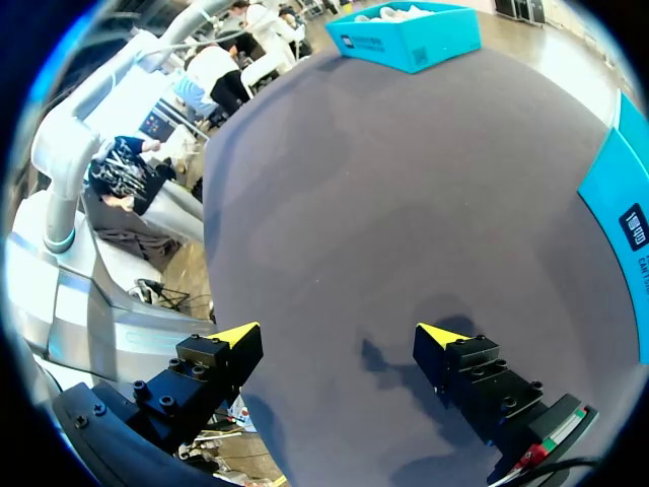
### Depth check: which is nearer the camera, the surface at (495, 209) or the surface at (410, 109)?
the surface at (495, 209)

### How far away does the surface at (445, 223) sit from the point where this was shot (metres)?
about 0.238 m

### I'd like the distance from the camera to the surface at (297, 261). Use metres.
about 0.316 m

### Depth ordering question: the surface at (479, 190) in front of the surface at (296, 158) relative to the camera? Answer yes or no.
yes

